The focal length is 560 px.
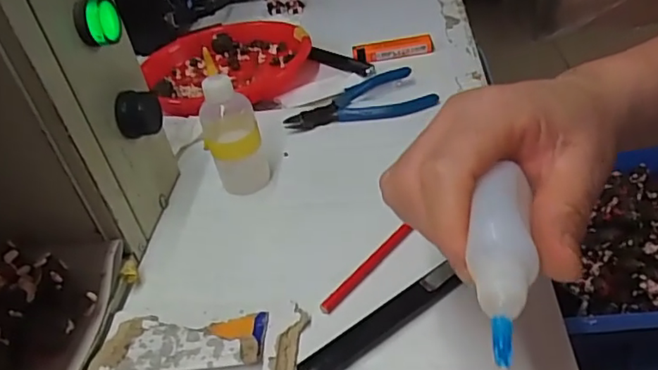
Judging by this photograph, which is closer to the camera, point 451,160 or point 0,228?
point 451,160

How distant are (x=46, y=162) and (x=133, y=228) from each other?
7.5 centimetres

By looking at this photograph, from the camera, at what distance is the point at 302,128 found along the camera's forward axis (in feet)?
1.536

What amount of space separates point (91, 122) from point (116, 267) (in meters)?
0.090

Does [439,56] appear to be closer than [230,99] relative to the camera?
No

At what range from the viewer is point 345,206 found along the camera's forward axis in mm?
397

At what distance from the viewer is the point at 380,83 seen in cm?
51.3

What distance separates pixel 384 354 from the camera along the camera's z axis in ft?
0.955

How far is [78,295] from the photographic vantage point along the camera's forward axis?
0.326 meters

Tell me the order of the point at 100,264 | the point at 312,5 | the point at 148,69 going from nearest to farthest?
the point at 100,264 → the point at 148,69 → the point at 312,5

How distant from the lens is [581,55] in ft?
7.062

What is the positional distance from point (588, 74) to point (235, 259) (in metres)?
0.234

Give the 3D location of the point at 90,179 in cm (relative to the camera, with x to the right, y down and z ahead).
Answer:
(-13.9, -0.3, 32.8)

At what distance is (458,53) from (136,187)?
13.17 inches

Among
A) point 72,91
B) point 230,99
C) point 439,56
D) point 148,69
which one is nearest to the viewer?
point 72,91

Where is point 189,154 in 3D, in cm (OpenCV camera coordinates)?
(-11.7, -2.6, 47.1)

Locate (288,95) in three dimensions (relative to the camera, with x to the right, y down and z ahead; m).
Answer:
(-0.038, -0.084, 0.524)

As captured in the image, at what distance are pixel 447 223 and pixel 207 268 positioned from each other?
20.3cm

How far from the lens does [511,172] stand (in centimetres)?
21.8

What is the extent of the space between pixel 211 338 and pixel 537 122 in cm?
19.9

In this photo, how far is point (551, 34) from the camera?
6.750 feet

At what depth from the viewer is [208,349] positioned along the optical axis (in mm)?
299

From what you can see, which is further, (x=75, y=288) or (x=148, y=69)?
(x=148, y=69)
